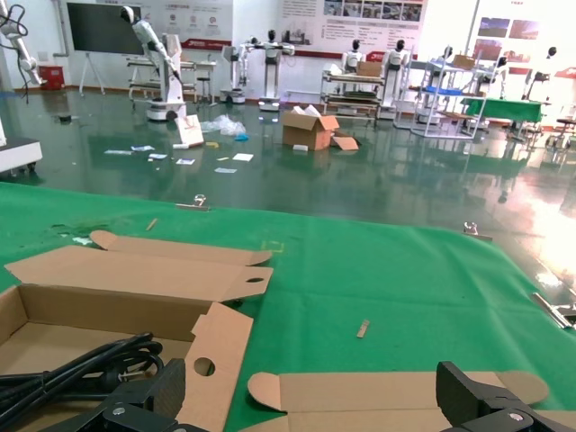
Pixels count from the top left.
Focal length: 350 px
Prompt: From the camera, how far is the surface at (422, 44)?
Response: 5.24 metres

Prompt: Work out how far the surface at (143, 37) is from the camera's viewpoint.
Response: 4.12 metres

Prompt: At what distance from the camera does the surface at (136, 80) appear?
Response: 5.61 metres

